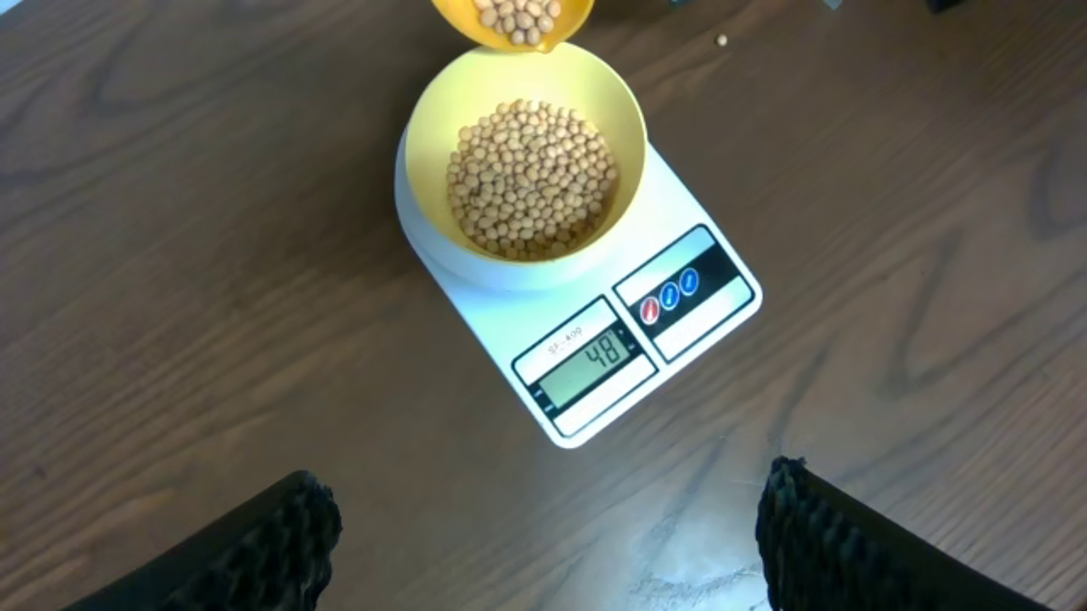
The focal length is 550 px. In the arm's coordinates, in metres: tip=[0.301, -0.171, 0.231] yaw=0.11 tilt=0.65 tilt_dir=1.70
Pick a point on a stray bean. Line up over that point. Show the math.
Stray bean: pixel (726, 39)
Going straight down, the gripper lands at: (552, 442)
Offset right in the picture ≈ 0.115 m
Offset up in the picture ≈ 0.261 m
Picture right, in the arm's axes = (cos(yaw), sin(yaw)) = (cos(0.11), sin(0.11)) = (0.994, 0.110)
Picture up, in the arm's axes = (-sin(yaw), cos(yaw)) = (-0.110, 0.994)
Move = offset right × picture right + offset up × picture up = 0.115 × (0.994, 0.110) + 0.261 × (-0.110, 0.994) = (0.086, 0.272) m
Goal = tip + move = (0.301, -0.171) + (0.086, 0.272) = (0.387, 0.101) m
Length of the move = √(0.086² + 0.272²) = 0.285 m
Lined up before moving (within 0.02 m)? 0.285 ≥ 0.02, so no
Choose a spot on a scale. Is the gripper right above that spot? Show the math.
Scale: pixel (680, 331)
Going straight down, the gripper lands at: (552, 442)
Offset right in the picture ≈ 0.074 m
Offset up in the picture ≈ 0.063 m
Picture right, in the arm's axes = (cos(yaw), sin(yaw)) = (cos(0.11), sin(0.11)) = (0.994, 0.110)
Picture up, in the arm's axes = (-sin(yaw), cos(yaw)) = (-0.110, 0.994)
Move = offset right × picture right + offset up × picture up = 0.074 × (0.994, 0.110) + 0.063 × (-0.110, 0.994) = (0.067, 0.071) m
Goal = tip + move = (0.301, -0.171) + (0.067, 0.071) = (0.368, -0.100) m
Length of the move = √(0.067² + 0.071²) = 0.098 m
Lined up (within 0.02 m)? 0.098 ≥ 0.02, so no
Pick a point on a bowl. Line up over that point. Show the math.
Bowl: pixel (427, 119)
Going straight down, the gripper lands at: (552, 442)
Offset right in the picture ≈ -0.063 m
Offset up in the picture ≈ 0.163 m
Picture right, in the arm's axes = (cos(yaw), sin(yaw)) = (cos(0.11), sin(0.11)) = (0.994, 0.110)
Picture up, in the arm's axes = (-sin(yaw), cos(yaw)) = (-0.110, 0.994)
Move = offset right × picture right + offset up × picture up = -0.063 × (0.994, 0.110) + 0.163 × (-0.110, 0.994) = (-0.081, 0.155) m
Goal = tip + move = (0.301, -0.171) + (-0.081, 0.155) = (0.220, -0.016) m
Length of the move = √((-0.081)² + 0.155²) = 0.175 m
Lined up before moving (within 0.02 m)? 0.175 ≥ 0.02, so no
